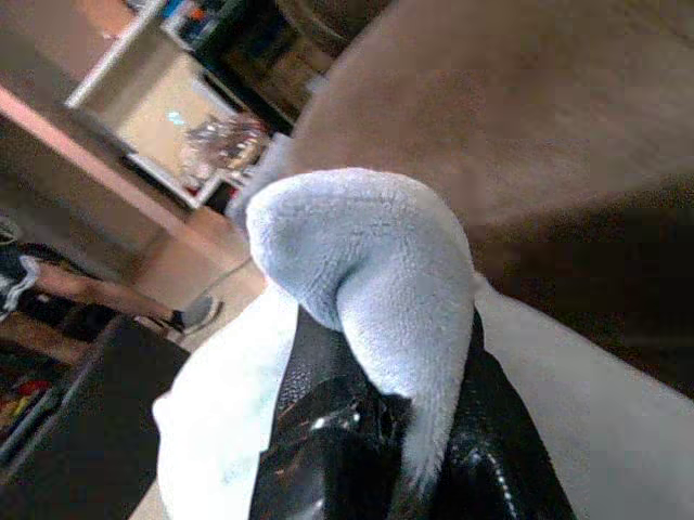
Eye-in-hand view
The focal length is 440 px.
what is distance of the point at (x=419, y=262) to the camera
(Unit: inches) Answer in JSON.
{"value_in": 2.4}
what is distance of the point at (x=336, y=321) to the camera
(Unit: inches) Answer in JSON.
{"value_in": 2.7}
what is distance of the point at (x=576, y=130) to the camera
(Unit: inches) Answer in JSON.
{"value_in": 7.4}
what is distance of the point at (x=331, y=306) to the camera
(Unit: inches) Answer in JSON.
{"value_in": 2.7}
what is distance of the point at (x=346, y=341) to the camera
(Unit: inches) Answer in JSON.
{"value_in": 2.6}
what is distance of the point at (x=418, y=289) to the camera
(Unit: inches) Answer in JSON.
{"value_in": 2.4}
distance from the point at (x=418, y=289) to the point at (x=526, y=156) in inches? Answer in JSON.
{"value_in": 6.8}
From this vantage point, how far off is the point at (x=526, y=156) in inches? Answer in JSON.
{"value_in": 8.1}
